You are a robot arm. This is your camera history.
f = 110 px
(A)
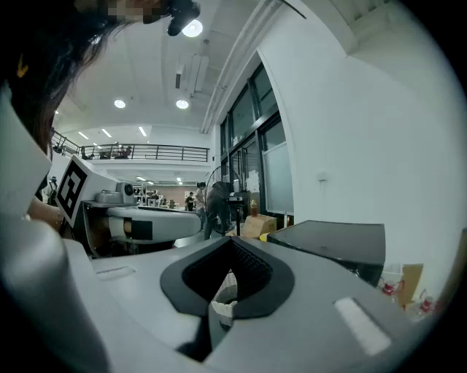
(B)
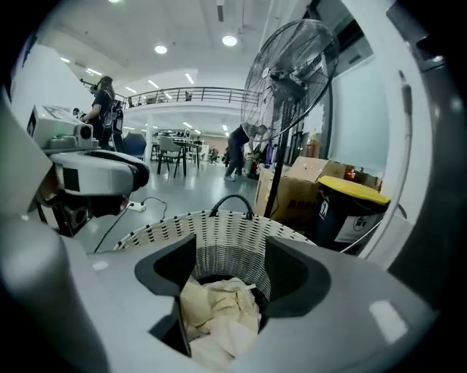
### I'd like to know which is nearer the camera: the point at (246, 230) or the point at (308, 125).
the point at (246, 230)

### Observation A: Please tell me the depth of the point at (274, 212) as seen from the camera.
2.01 m

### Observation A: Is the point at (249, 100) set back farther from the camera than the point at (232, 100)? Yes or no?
no

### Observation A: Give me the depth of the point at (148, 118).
4.34 m

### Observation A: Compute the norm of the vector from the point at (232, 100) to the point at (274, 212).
3.99 m

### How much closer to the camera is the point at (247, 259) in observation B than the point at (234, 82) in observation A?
2.43 m

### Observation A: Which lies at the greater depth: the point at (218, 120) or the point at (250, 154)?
the point at (218, 120)

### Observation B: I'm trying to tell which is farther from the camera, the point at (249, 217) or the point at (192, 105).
the point at (192, 105)

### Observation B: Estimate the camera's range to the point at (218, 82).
3.95 m

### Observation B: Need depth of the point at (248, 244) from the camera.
0.36 m

